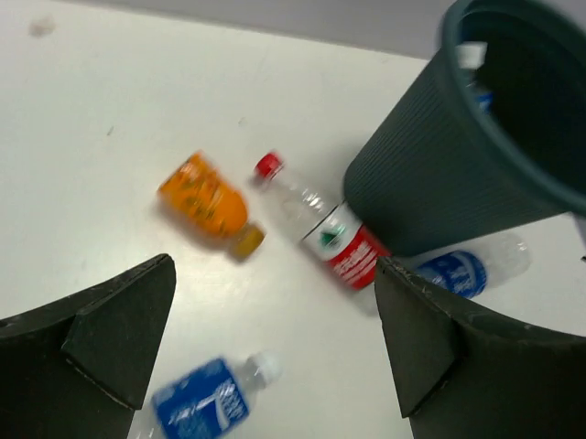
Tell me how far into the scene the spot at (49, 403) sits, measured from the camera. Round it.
7 cm
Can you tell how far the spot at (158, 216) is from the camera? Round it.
40 cm
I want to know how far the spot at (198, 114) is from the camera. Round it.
46 cm
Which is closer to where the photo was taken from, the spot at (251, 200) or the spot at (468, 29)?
The spot at (468, 29)
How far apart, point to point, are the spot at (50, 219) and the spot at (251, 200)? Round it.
22 cm
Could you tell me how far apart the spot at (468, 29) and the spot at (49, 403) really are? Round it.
42 cm
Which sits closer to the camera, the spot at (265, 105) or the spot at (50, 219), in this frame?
The spot at (50, 219)
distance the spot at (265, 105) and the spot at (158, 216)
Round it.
22 cm
